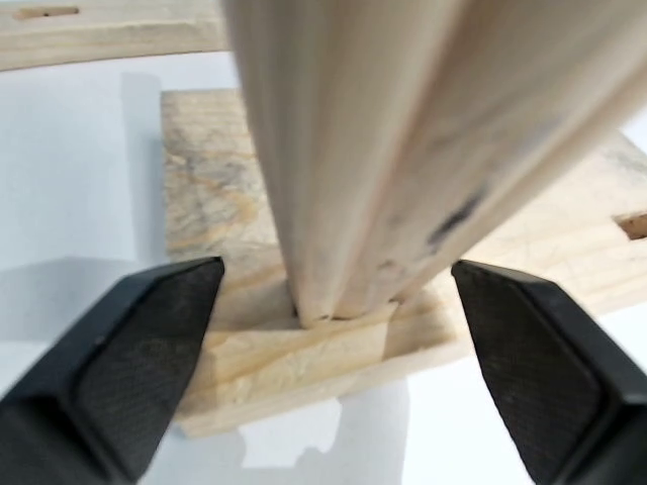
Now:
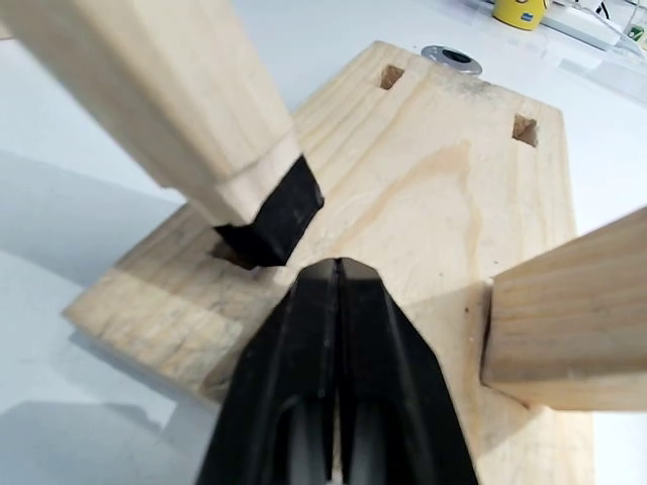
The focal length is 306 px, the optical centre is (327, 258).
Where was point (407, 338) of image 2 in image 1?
on the gripper
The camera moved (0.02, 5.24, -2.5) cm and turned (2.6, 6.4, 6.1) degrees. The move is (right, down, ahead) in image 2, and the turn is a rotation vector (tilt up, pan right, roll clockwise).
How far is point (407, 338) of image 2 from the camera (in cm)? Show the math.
In image 1: it moves with the camera, so can't triangulate
Estimated depth ≈ 6.6 cm
